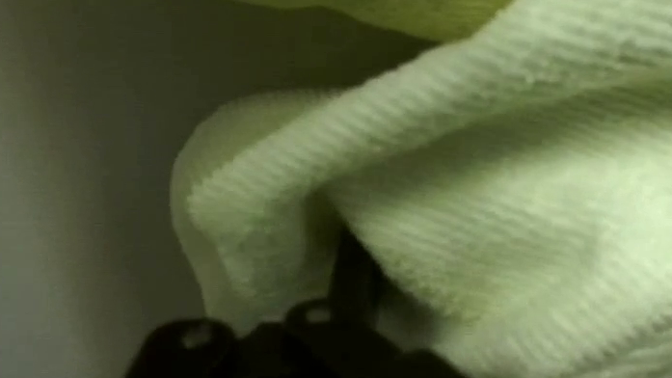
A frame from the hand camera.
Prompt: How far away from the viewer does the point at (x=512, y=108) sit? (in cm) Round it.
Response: 10

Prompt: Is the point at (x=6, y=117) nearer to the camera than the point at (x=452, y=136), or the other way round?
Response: point at (x=452, y=136)

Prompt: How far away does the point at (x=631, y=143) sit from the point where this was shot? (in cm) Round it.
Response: 10

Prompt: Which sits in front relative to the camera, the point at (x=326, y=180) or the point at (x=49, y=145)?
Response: point at (x=326, y=180)

